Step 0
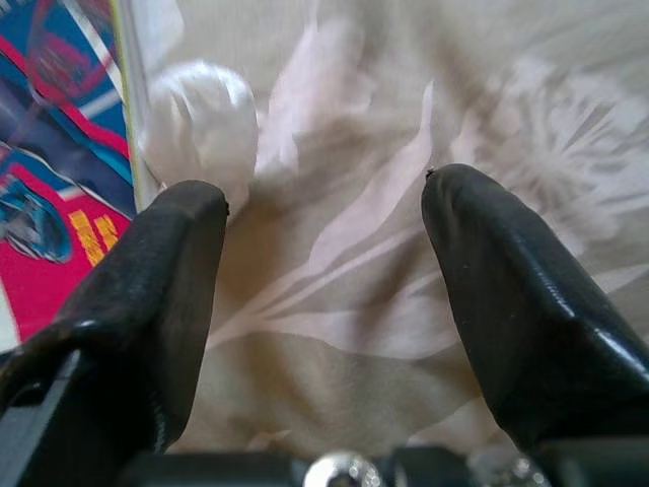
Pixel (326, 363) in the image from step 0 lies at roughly eleven centimetres from the camera.
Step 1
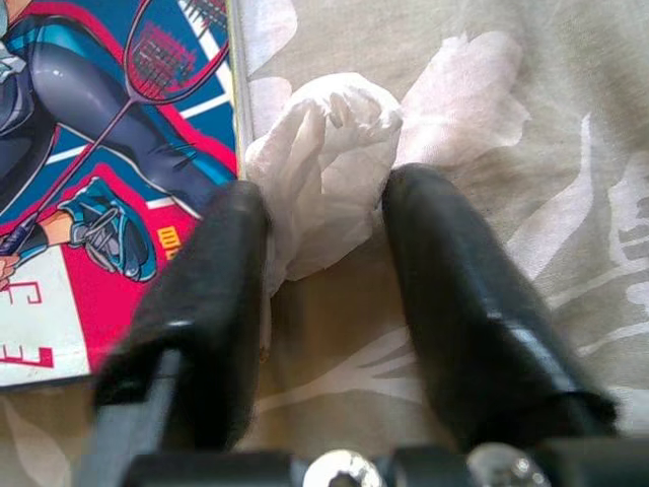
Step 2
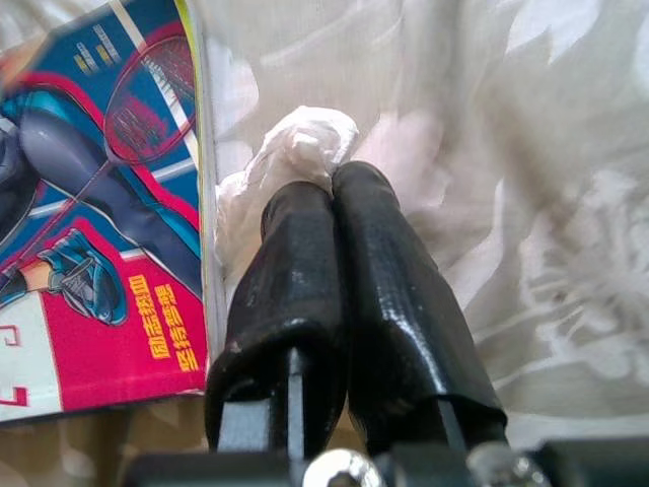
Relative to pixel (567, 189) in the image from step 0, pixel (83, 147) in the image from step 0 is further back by three centimetres.
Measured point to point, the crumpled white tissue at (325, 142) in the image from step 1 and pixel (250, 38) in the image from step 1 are five centimetres apart.
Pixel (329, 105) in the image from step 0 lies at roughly twelve centimetres from the camera.
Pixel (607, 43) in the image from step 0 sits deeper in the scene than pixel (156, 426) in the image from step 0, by five centimetres.
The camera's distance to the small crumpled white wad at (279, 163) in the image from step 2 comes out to ten centimetres.
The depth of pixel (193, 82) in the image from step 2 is fourteen centimetres.
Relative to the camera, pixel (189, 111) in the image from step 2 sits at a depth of fourteen centimetres.
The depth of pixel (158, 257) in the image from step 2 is thirteen centimetres.
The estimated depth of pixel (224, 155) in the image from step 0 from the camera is twelve centimetres.
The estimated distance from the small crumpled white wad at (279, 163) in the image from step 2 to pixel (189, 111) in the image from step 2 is six centimetres.
